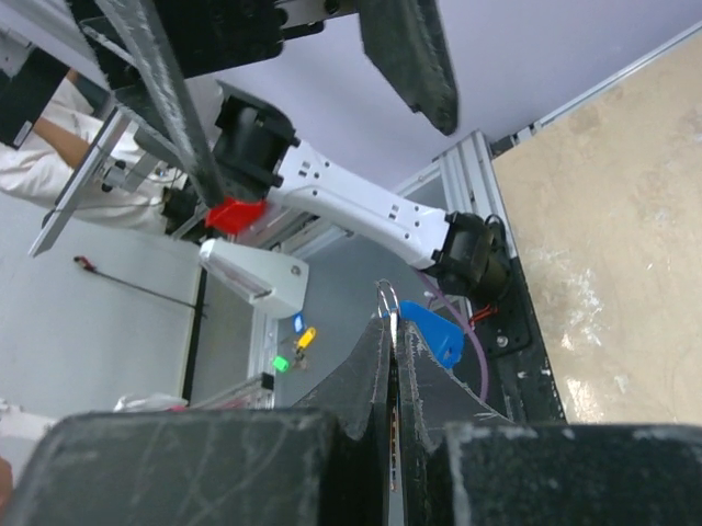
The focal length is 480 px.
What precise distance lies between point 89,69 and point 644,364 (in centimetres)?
79.9

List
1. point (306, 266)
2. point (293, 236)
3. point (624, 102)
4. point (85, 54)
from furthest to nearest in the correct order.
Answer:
point (293, 236)
point (306, 266)
point (85, 54)
point (624, 102)

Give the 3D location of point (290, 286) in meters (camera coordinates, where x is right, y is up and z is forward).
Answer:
(-0.114, -0.045, 0.930)

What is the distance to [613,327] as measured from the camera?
1.662ft

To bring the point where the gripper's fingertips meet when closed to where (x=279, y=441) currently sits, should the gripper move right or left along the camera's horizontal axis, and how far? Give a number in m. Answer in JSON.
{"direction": "left", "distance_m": 0.018}

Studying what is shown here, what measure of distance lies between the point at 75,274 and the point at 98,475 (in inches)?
115.90

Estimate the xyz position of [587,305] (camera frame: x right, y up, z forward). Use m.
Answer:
(0.281, -0.050, 0.539)

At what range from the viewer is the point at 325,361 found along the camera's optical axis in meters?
0.827

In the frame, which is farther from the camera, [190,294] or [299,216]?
[190,294]

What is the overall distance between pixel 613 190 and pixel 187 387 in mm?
2640

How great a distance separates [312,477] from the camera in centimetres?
3.6

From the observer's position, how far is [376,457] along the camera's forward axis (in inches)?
2.43

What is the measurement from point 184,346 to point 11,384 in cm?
85.1

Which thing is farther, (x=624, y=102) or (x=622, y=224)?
(x=624, y=102)

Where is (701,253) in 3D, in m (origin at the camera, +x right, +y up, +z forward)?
(0.374, 0.010, 0.471)

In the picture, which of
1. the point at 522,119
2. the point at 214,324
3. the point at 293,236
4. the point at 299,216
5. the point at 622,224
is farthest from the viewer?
the point at 214,324

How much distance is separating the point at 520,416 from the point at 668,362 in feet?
0.561

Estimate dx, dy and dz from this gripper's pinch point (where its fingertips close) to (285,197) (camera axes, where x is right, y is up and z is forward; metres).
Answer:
(-0.079, 0.095, 0.355)

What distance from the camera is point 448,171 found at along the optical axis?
812 millimetres

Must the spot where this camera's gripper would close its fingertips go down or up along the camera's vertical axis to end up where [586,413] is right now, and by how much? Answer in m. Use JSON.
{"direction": "down", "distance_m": 0.134}

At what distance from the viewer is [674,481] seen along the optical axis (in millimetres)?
29

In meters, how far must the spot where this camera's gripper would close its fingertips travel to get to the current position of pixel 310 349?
0.736

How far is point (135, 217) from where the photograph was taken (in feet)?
5.681

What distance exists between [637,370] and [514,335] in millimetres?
149

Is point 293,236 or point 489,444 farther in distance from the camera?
point 293,236

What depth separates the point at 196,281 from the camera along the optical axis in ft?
10.371

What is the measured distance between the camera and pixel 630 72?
0.661 meters
